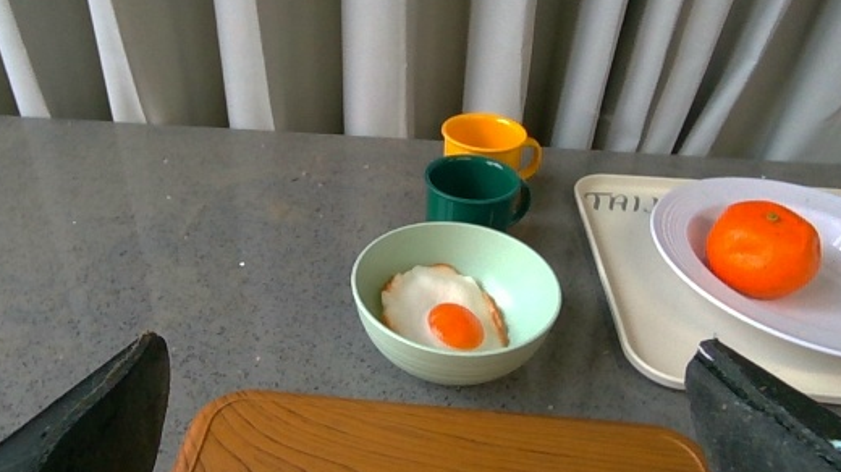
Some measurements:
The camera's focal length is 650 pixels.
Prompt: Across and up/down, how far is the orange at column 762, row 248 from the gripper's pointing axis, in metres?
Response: 0.274 metres right, 0.174 metres down.

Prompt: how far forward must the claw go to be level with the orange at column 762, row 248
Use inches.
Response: 12.0 inches.

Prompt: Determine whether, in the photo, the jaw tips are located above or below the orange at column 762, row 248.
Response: Below.

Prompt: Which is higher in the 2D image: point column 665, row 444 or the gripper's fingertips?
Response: The gripper's fingertips.

